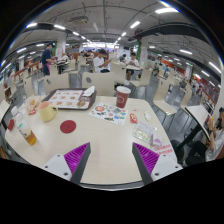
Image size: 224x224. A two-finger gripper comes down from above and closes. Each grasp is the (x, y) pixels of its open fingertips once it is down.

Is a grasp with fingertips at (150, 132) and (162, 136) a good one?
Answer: No

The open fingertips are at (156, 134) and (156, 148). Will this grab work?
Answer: Yes

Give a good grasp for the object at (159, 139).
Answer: [[148, 143], [162, 143]]

